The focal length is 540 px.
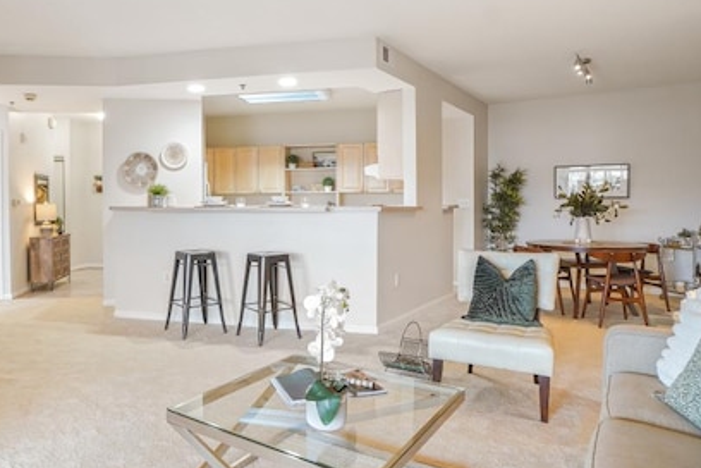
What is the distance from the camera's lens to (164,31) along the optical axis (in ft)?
13.8

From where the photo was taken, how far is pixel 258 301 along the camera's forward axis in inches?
179

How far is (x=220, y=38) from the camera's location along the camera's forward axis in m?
4.45

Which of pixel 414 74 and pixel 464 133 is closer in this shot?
pixel 414 74

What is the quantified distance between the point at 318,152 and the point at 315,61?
10.9 ft

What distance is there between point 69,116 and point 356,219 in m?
4.90

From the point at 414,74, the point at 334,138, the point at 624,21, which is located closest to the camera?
the point at 624,21

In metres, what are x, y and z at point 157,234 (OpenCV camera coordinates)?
(-1.82, 0.01, 4.91)

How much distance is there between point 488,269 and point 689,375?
1.65 meters

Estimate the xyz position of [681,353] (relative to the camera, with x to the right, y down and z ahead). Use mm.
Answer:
(1187, 428, 2144)

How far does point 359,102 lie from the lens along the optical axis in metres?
7.18

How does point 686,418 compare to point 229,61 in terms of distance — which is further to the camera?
point 229,61

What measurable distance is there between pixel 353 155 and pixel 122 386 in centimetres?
502

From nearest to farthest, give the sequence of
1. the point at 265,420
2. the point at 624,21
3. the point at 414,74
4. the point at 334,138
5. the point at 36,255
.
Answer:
the point at 265,420 → the point at 624,21 → the point at 414,74 → the point at 36,255 → the point at 334,138

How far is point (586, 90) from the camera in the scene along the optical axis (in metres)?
7.03

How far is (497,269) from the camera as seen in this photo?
3.57 metres

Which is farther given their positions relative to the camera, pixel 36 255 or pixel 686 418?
pixel 36 255

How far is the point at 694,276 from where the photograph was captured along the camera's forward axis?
6828mm

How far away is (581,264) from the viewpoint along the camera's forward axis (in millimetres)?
5517

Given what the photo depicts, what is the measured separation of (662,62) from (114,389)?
5825 mm

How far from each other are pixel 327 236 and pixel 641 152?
4.61 metres

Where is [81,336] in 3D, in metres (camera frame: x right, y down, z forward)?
(-2.23, 0.85, 4.31)

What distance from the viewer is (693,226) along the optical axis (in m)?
7.01
